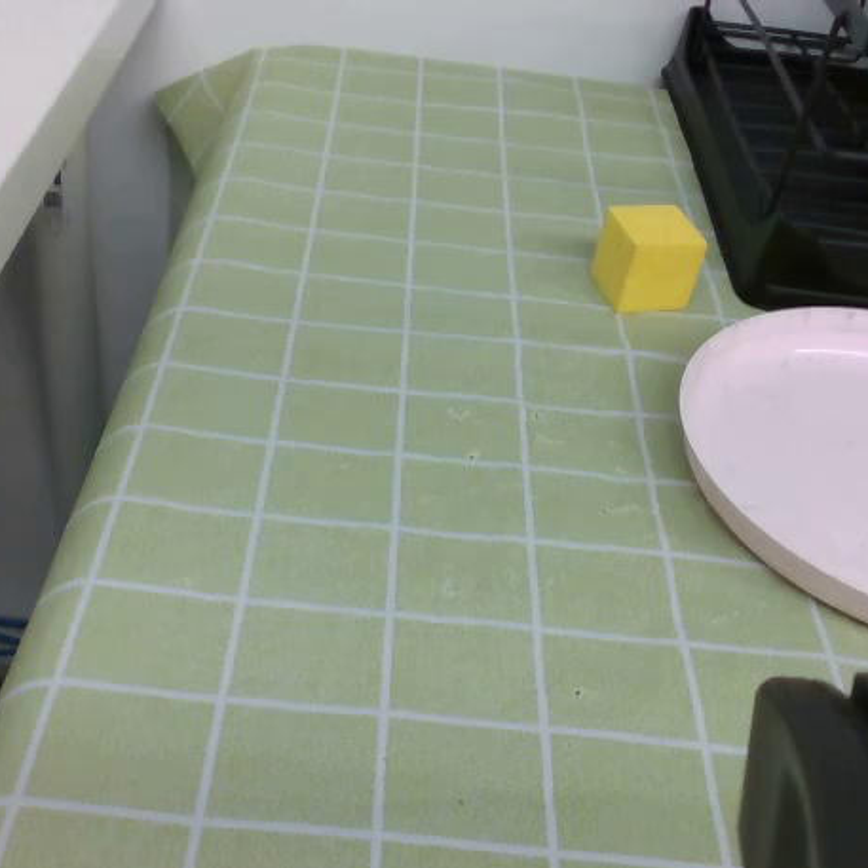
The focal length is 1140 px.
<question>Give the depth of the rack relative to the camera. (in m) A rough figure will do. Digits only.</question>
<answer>0.60</answer>
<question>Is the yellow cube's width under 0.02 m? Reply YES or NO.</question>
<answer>NO</answer>
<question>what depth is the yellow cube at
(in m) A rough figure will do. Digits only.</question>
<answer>0.53</answer>
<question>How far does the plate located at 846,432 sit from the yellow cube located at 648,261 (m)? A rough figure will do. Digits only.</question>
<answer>0.12</answer>
